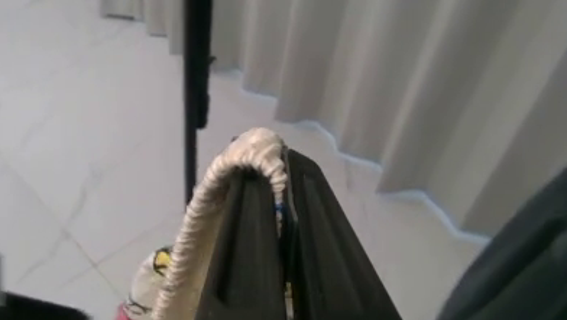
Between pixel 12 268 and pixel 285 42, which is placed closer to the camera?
pixel 12 268

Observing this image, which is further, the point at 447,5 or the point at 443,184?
the point at 443,184

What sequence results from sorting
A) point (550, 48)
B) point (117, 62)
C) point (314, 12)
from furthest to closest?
point (117, 62) → point (314, 12) → point (550, 48)

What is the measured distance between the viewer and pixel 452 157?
126.8cm

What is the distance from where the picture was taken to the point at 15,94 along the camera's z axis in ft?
4.76

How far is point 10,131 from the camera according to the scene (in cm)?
133.8

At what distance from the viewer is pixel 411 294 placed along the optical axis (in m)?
1.16

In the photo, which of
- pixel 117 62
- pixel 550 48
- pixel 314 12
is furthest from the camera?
pixel 117 62

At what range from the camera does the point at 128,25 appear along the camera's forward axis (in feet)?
6.02

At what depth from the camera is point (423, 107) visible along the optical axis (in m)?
1.21

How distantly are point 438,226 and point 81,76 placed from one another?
124.8cm

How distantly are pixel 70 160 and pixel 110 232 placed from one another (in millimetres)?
295

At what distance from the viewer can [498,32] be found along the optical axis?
40.91 inches

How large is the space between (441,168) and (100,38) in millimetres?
1309

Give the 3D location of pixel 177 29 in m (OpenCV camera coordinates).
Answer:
(-0.391, -0.475, 1.692)

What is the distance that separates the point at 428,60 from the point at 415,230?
1.504ft

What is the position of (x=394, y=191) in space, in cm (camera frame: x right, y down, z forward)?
(31.4, 9.3, 138.4)

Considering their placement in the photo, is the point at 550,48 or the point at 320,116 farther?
the point at 320,116

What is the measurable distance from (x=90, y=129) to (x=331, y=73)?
752mm

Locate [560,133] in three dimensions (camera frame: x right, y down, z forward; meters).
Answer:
(0.584, -0.054, 1.052)

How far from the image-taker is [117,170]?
4.260ft

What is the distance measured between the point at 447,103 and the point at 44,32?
4.795ft

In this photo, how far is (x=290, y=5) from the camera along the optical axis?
4.507 ft
